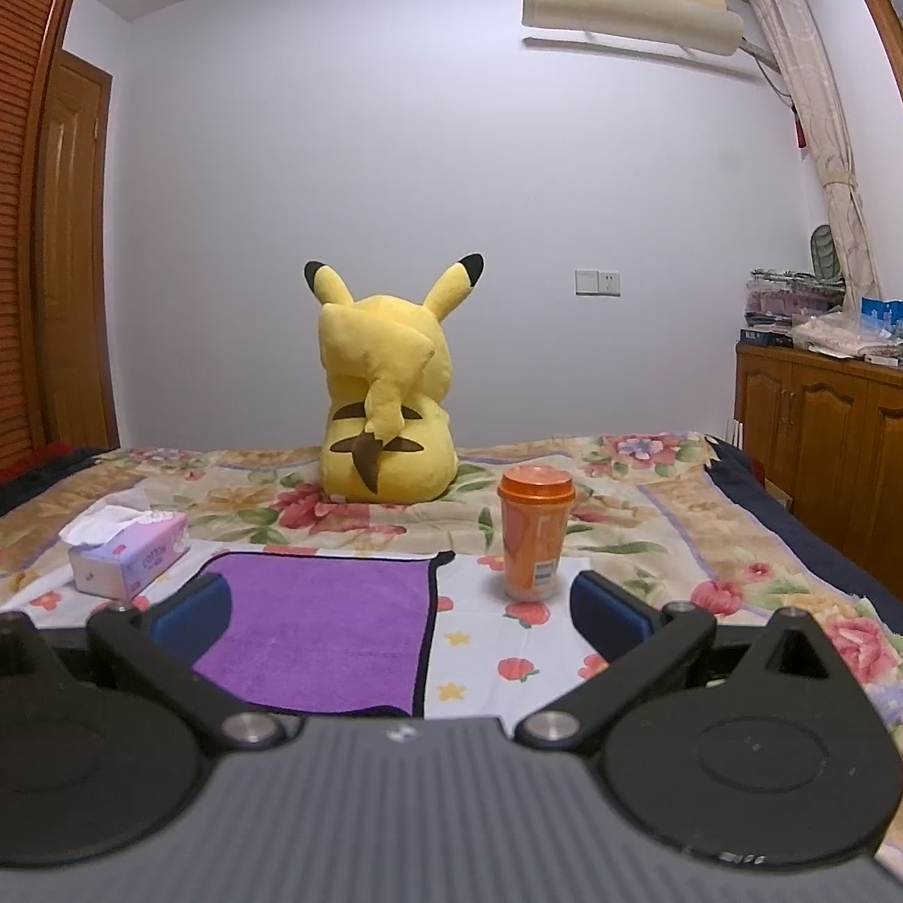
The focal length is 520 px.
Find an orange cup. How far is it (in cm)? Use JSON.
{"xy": [537, 496], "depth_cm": 48.7}
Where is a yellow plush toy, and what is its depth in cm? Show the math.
Position in the image: (387, 449)
Opposite edges: (395, 297), (405, 503)
Size in the image = √((405 - 395)² + (503 - 297)²) = 206 px
Real size ≈ 35.0 cm
Depth = focal length × real size / size in the image = 520 × 35.0 / 206 = 88.3 cm
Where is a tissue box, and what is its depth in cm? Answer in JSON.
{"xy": [117, 569], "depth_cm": 50.2}
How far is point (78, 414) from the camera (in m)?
1.730
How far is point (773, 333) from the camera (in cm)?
139.8
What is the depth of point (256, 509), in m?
0.843
